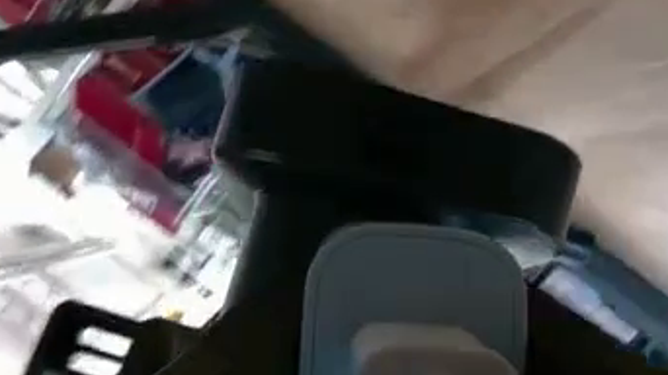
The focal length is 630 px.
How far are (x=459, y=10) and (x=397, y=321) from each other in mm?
134

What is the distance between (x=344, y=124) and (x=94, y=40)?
316 millimetres

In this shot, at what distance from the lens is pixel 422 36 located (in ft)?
0.781

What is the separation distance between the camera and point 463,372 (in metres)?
0.073

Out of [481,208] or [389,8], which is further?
[389,8]

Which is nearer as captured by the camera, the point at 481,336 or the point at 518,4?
the point at 481,336

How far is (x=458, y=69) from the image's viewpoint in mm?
248

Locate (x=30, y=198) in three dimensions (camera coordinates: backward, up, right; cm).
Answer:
(-370.1, -6.2, -177.8)

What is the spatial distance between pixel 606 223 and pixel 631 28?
7.99 inches

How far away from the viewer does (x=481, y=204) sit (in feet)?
0.413

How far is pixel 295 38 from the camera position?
39.6 cm

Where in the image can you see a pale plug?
[407,358]

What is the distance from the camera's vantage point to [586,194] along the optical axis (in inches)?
11.44

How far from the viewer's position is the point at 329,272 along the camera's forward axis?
8.2 centimetres

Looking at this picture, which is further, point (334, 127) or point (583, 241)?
point (583, 241)

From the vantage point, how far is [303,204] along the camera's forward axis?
0.137 meters

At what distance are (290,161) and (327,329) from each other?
51 mm

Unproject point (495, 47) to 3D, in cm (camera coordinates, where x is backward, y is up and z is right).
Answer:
(-20.0, 4.4, 5.1)
